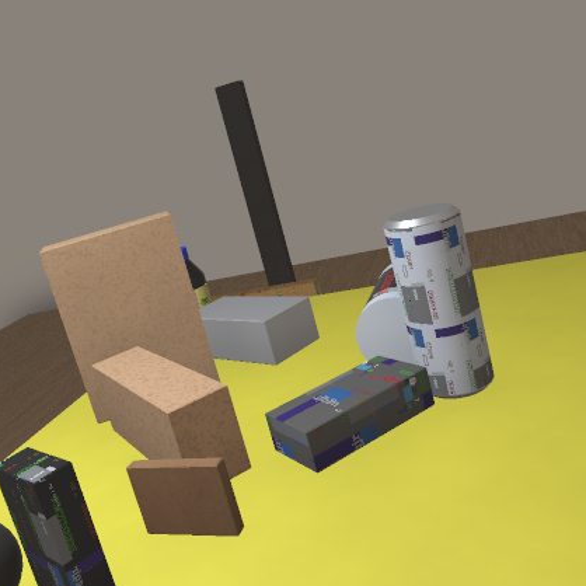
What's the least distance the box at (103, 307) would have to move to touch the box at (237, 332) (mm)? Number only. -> 25
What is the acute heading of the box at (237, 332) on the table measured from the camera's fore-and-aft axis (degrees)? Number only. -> 44
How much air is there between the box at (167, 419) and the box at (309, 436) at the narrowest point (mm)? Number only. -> 23
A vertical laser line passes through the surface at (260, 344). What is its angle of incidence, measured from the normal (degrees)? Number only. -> 90
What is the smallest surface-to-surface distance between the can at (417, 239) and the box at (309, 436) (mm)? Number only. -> 5
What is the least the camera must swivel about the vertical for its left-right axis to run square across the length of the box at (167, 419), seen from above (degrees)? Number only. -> 30
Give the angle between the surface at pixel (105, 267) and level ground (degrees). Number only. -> 90
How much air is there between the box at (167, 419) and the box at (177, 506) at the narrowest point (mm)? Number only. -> 28
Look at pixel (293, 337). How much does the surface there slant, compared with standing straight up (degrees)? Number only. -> 0
